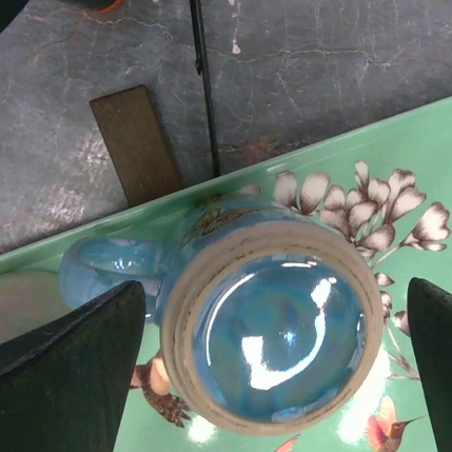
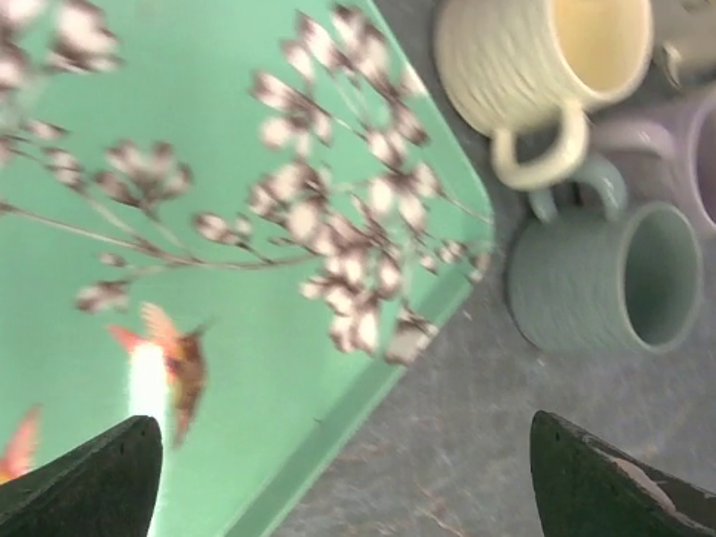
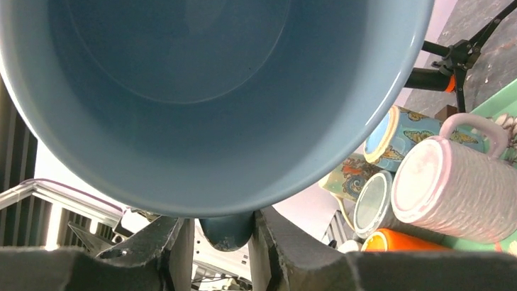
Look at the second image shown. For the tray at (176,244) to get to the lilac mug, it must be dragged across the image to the right.
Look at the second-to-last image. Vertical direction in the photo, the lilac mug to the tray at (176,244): down.
